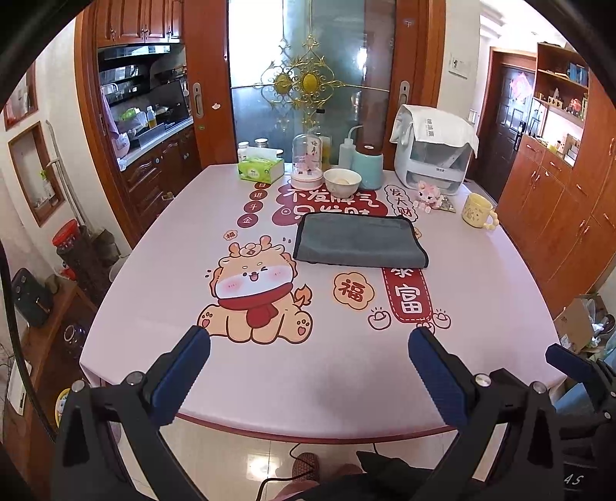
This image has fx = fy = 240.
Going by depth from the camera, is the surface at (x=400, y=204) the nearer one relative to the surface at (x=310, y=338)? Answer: no
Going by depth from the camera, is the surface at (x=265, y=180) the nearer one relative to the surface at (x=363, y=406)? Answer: no
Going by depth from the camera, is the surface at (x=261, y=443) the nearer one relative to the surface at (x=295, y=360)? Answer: no
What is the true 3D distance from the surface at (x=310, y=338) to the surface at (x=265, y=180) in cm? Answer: 55.6 cm
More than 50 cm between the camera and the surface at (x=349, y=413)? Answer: no
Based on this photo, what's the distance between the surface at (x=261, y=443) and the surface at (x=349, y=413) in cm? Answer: 78.6 cm
